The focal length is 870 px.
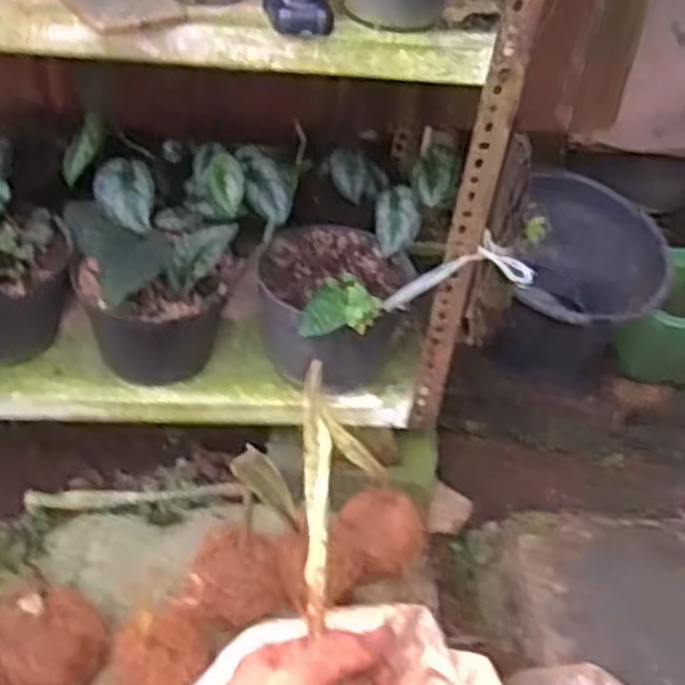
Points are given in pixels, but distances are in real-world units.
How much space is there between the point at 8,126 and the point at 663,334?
932mm

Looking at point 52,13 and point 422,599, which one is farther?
point 422,599

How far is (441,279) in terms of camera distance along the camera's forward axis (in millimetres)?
878

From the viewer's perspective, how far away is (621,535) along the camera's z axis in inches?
43.95

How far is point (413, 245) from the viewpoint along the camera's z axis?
3.353ft

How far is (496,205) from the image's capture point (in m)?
0.817

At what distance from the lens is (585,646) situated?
1.019m

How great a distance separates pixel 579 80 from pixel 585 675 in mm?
787

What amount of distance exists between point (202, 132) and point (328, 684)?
0.815 meters

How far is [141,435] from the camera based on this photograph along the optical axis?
4.056 feet

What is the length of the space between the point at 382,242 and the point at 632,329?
43.1 centimetres

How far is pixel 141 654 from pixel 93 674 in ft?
0.302

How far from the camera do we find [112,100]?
3.542 feet

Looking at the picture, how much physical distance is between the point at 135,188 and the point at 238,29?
1.172ft

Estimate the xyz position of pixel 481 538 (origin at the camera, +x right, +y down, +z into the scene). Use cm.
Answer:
(18.5, 25.5, 118.6)

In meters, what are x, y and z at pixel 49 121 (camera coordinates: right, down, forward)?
(-0.388, -0.295, 1.143)

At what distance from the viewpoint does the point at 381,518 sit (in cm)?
97.6

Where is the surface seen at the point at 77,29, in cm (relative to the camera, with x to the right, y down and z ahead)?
(-21.5, -25.5, 69.1)

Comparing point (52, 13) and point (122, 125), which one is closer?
point (52, 13)

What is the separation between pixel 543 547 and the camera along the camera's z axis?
3.615ft
